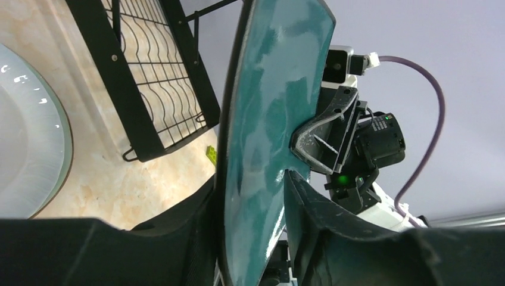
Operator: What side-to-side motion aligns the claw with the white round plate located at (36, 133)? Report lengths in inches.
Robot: 8.2 inches to the left.
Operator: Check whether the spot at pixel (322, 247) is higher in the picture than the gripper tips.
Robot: No.
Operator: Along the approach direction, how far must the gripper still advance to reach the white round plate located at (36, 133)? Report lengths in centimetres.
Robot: About 7.9 centimetres.
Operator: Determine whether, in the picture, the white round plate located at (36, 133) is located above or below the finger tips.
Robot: Above.
